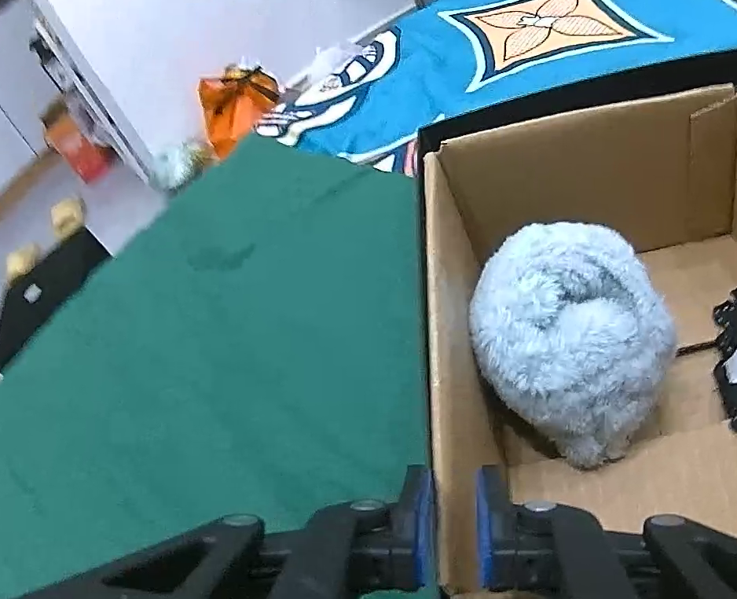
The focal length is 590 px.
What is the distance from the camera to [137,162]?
159.7 cm

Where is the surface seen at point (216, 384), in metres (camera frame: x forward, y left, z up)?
(0.382, 0.103, -0.055)

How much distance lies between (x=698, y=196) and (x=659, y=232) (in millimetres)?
30

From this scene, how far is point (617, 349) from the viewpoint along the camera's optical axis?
19.8 centimetres

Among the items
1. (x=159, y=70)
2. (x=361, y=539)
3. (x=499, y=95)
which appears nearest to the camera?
(x=361, y=539)

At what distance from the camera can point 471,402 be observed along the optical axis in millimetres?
205

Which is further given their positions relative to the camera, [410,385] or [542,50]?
[542,50]

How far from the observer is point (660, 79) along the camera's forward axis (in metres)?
0.363

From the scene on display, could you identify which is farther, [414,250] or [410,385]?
[414,250]

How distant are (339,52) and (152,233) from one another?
3.376ft

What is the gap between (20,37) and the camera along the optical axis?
194.7 cm

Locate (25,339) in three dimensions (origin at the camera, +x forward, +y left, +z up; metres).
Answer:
(1.003, 0.677, -0.064)

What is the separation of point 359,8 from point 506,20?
1.185 m

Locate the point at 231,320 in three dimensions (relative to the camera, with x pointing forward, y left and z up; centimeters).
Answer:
(41.7, 10.0, -1.4)

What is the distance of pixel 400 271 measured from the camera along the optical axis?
378 millimetres

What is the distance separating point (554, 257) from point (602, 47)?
344 mm

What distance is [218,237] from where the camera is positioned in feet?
1.611

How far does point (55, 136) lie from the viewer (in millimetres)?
1789

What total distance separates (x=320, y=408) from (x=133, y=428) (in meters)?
0.156

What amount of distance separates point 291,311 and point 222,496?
0.133m

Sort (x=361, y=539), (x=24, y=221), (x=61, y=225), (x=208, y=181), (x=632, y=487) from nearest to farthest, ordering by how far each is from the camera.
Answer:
(x=361, y=539) < (x=632, y=487) < (x=208, y=181) < (x=61, y=225) < (x=24, y=221)

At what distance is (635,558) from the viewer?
0.084m

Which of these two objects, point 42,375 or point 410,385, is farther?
point 42,375
